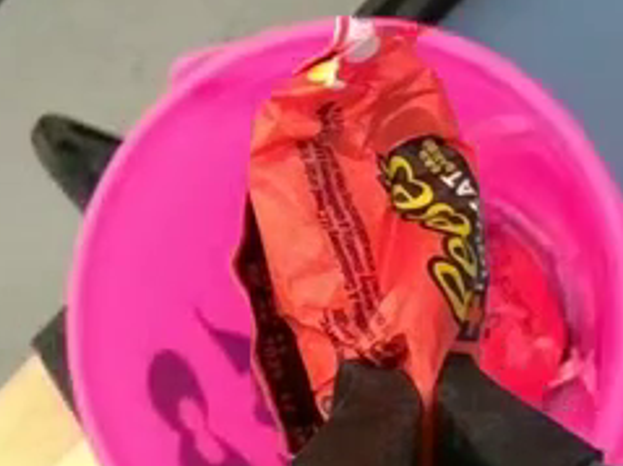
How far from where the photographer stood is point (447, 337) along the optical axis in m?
0.104

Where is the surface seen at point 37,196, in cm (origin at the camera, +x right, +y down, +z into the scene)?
(-47.7, -6.3, 149.6)

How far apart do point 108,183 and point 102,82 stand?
129.8cm

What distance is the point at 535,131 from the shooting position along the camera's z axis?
0.675 feet

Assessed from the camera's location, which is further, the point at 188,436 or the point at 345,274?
the point at 188,436

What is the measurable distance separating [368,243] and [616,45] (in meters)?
0.226

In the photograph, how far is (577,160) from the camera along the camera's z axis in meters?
0.194

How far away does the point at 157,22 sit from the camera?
143.7 centimetres

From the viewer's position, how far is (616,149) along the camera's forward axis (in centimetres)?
29.4

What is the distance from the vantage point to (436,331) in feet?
0.340

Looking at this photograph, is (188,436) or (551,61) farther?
(551,61)

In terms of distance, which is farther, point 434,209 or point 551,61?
point 551,61

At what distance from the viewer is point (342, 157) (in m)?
0.115

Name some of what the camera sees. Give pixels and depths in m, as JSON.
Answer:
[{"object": "pink basket", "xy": [152, 350], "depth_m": 0.255}, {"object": "orange candy wrapper", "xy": [376, 214], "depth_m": 0.111}]

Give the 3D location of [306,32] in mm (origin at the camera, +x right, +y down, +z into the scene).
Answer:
(-1, -51, 217)

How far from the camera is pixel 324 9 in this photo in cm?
130.1

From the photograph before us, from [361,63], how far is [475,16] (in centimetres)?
22.0

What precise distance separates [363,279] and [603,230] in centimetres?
9.8
